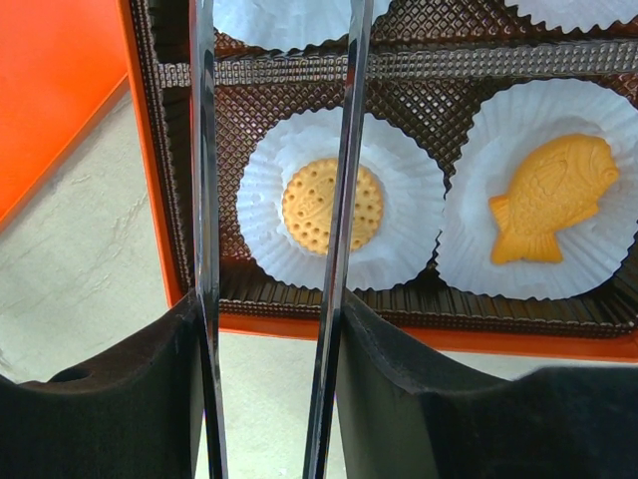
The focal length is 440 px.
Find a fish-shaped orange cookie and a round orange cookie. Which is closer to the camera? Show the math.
Fish-shaped orange cookie: pixel (564, 175), depth: about 17.4 cm
Round orange cookie: pixel (309, 190), depth: about 20.4 cm
Depths: 17.4 < 20.4
Closer to the camera: fish-shaped orange cookie
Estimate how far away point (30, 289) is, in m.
0.286
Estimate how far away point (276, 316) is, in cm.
19.8
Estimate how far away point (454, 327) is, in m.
0.185
